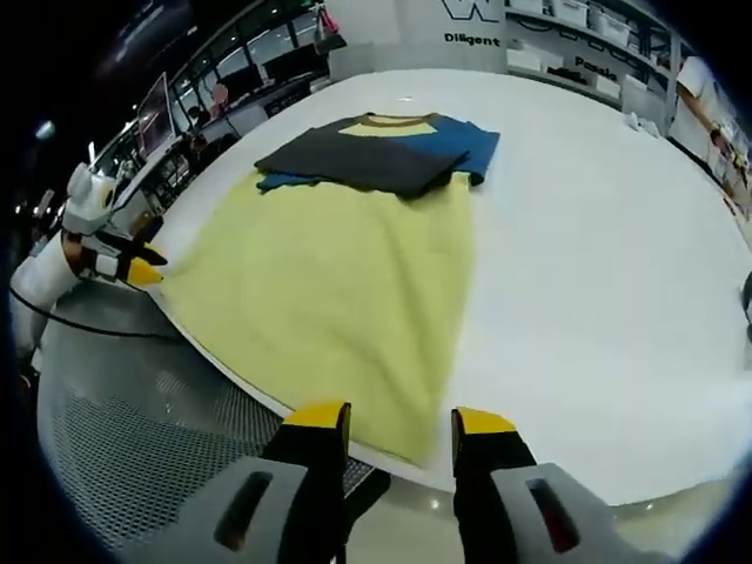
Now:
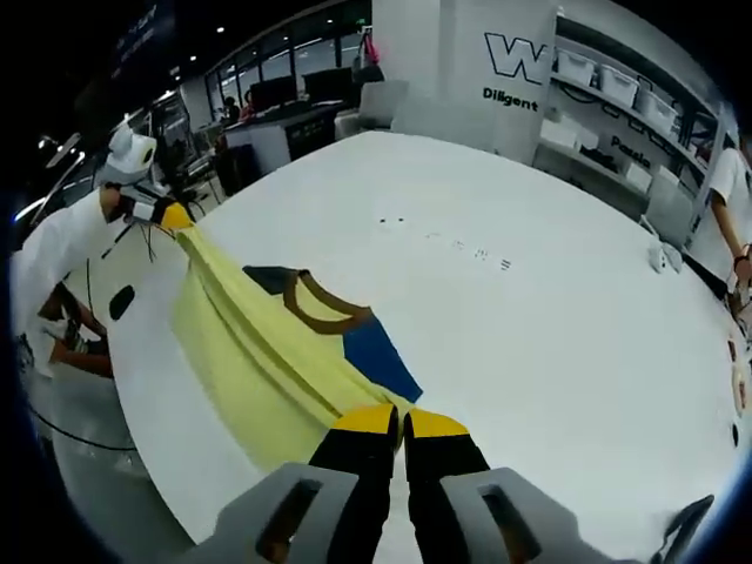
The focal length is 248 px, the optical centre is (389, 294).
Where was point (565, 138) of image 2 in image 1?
[531, 62]
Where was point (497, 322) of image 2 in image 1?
[523, 123]
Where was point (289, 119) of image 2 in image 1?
[266, 97]
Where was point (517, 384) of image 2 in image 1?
[557, 145]
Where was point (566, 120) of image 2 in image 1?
[529, 47]
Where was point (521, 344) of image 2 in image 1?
[546, 132]
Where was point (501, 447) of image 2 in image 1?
[572, 170]
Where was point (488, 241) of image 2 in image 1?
[493, 99]
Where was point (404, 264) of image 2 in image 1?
[439, 107]
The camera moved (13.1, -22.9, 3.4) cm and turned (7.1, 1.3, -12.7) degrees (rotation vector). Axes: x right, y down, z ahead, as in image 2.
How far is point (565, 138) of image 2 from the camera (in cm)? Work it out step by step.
Same point in image 1: (531, 62)
Lens distortion: too large to triangulate
Depth: about 116.2 cm
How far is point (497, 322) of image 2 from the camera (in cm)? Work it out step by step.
Same point in image 1: (523, 123)
Lens distortion: too large to triangulate
Depth: about 29.8 cm
